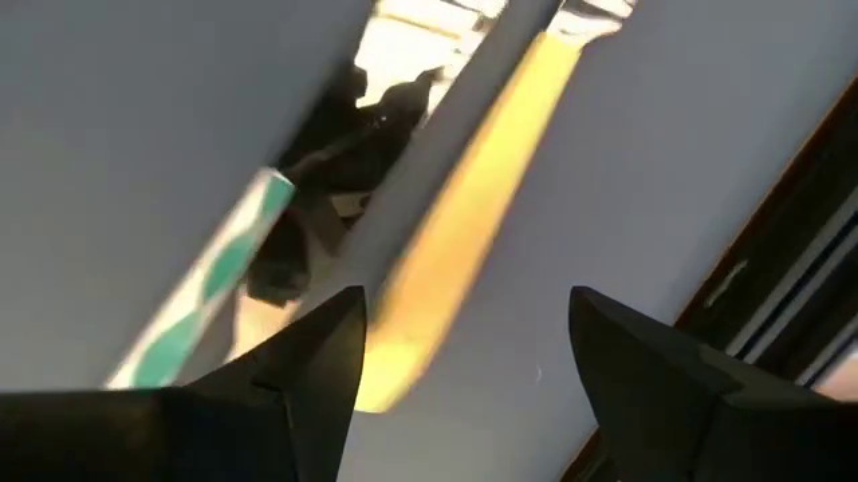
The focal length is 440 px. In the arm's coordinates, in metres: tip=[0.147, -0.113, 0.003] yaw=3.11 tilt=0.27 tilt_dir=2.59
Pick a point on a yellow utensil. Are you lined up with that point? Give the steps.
Yellow utensil: at (461, 213)
Spot straight below the gripper: (451, 280)
Error right in the picture: about 0.003 m
Error up in the picture: about 0.019 m
Picture right, in the arm's axes = (cos(yaw), sin(yaw)) = (cos(3.11), sin(3.11)) = (-1.000, 0.032)
Picture up, in the arm's axes = (-sin(yaw), cos(yaw)) = (-0.032, -1.000)
Move = error right * picture right + error up * picture up = 0.003 * (-1.000, 0.032) + 0.019 * (-0.032, -1.000) = (-0.004, -0.019) m
New position = tip + move = (0.147, -0.113) + (-0.004, -0.019) = (0.143, -0.132) m
Distance to move = sqrt((-0.004)^2 + (-0.019)^2) = 0.019 m
Lined up (within 0.02 m)? 0.019 < 0.02, so yes
